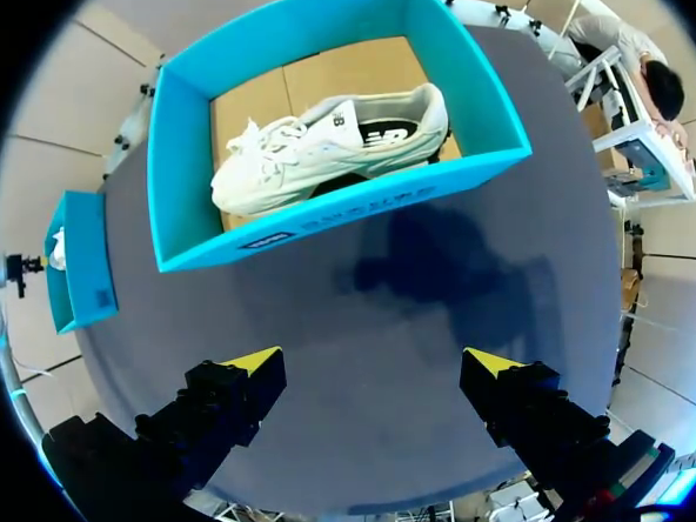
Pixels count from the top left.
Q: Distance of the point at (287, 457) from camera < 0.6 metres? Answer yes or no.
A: Yes.
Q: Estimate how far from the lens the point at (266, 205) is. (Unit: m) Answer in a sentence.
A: The z-distance from the camera to the point at (266, 205) is 0.272 metres.
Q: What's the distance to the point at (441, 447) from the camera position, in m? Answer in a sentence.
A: The depth of the point at (441, 447) is 0.322 metres.
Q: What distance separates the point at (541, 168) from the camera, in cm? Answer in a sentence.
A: The distance from the camera to the point at (541, 168) is 27.4 centimetres.
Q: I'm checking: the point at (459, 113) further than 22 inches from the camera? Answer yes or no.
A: No.
